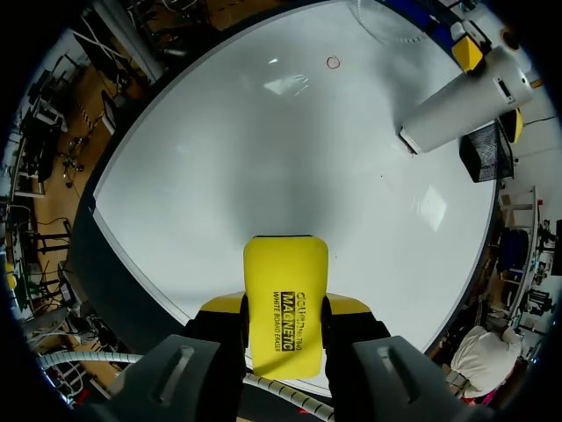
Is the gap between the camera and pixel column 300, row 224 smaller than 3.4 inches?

nope

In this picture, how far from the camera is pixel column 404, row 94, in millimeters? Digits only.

194

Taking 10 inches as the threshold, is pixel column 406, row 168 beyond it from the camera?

nope

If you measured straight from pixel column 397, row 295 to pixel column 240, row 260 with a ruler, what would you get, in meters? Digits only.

0.194

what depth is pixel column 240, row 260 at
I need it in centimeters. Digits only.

17.5

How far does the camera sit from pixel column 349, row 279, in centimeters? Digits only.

18.2

